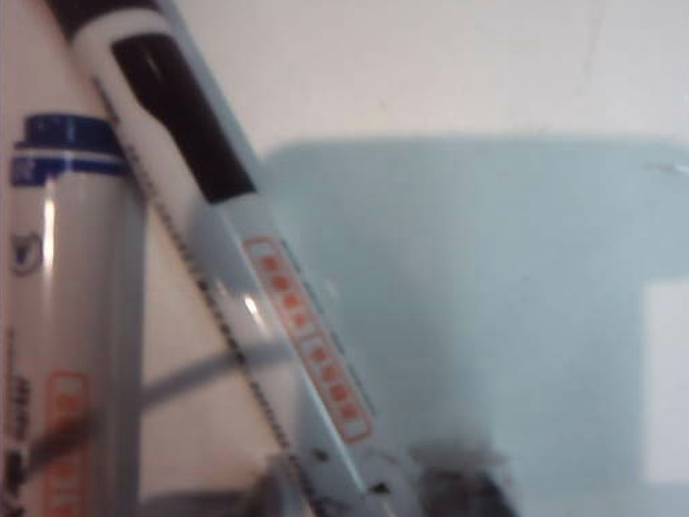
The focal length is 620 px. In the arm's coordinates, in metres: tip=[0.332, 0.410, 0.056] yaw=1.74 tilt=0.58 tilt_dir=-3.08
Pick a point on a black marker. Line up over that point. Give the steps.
Black marker: pixel (212, 184)
Going straight down, the gripper lands at: (381, 476)
Offset right in the image ≈ -0.026 m
Offset up in the image ≈ 0.044 m
Image right, in the arm's axes = (cos(yaw), sin(yaw)) = (cos(1.74), sin(1.74)) = (-0.168, 0.986)
Image up, in the arm's axes = (-sin(yaw), cos(yaw)) = (-0.986, -0.168)
Move = offset right · image right + offset up · image up = -0.026 · (-0.168, 0.986) + 0.044 · (-0.986, -0.168) = (-0.039, -0.033) m
Goal = tip + move = (0.332, 0.410) + (-0.039, -0.033) = (0.293, 0.377) m
Distance to move = √((-0.039)² + (-0.033)²) = 0.051 m
Already lined up (within 0.02 m)? 0.051 ≥ 0.02, so no
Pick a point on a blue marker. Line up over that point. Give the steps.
Blue marker: pixel (64, 318)
Going straight down, the gripper lands at: (381, 476)
Offset right in the image ≈ -0.047 m
Offset up in the image ≈ 0.024 m
Image right, in the arm's axes = (cos(yaw), sin(yaw)) = (cos(1.74), sin(1.74)) = (-0.168, 0.986)
Image up, in the arm's axes = (-sin(yaw), cos(yaw)) = (-0.986, -0.168)
Move = offset right · image right + offset up · image up = -0.047 · (-0.168, 0.986) + 0.024 · (-0.986, -0.168) = (-0.016, -0.050) m
Goal = tip + move = (0.332, 0.410) + (-0.016, -0.050) = (0.316, 0.360) m
Distance to move = √((-0.016)² + (-0.050)²) = 0.052 m
Already lined up (within 0.02 m)? 0.052 ≥ 0.02, so no
